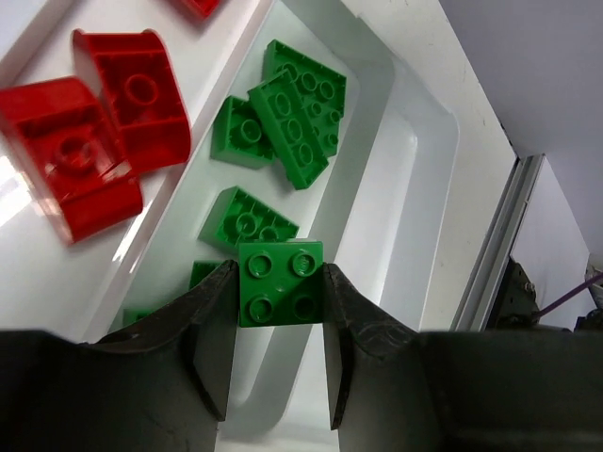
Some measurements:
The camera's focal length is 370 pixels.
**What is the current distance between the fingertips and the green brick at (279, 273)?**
Around 0.5 inches

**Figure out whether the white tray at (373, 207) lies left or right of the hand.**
Right

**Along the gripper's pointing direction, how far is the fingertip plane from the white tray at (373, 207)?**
Around 4.9 inches

